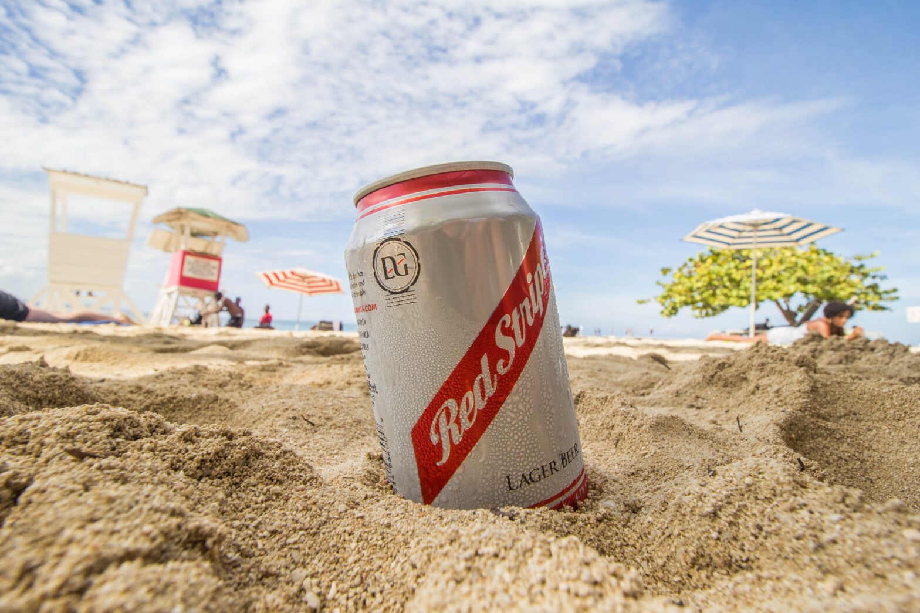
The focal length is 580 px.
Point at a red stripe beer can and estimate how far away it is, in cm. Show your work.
Location: (464, 341)
Opposite edges: (422, 170), (502, 504)
Size in the image = √((502 − 422)² + (504 − 170)²) = 343 px
True size ≈ 11.1 cm
Distance from the camera = focal length × true size ÷ size in the image = 580 × 11.1 ÷ 343 = 18.8 cm
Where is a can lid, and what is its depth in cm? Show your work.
Location: (430, 172)
Opposite edges: (354, 194), (511, 166)
Size in the image = √((511 − 354)² + (194 − 166)²) = 159 px
True size ≈ 5.4 cm
Distance from the camera = focal length × true size ÷ size in the image = 580 × 5.4 ÷ 159 = 19.7 cm
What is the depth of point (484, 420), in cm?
18.4
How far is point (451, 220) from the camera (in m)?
0.183
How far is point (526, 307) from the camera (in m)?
0.188
